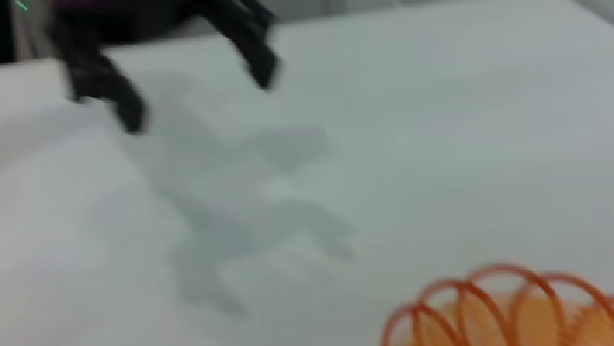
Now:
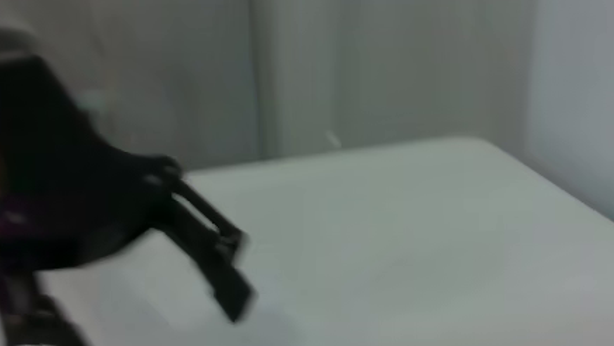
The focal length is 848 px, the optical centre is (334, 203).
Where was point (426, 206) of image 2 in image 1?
[489, 50]
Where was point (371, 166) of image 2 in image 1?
[436, 15]
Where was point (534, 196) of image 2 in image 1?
[596, 40]
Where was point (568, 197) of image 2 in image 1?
out of view
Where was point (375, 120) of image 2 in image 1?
out of view
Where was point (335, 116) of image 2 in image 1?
out of view
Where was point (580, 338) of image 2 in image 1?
out of view
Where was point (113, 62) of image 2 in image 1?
out of view
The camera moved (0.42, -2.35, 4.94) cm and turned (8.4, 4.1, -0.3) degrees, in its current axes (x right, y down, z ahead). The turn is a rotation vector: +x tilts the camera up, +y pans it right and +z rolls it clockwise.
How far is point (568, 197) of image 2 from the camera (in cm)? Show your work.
Same point in image 1: out of view, so can't triangulate
Depth by eye ≈ 72.9 cm
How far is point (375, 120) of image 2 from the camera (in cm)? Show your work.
Same point in image 1: out of view, so can't triangulate
Depth by eye ≈ 121.3 cm
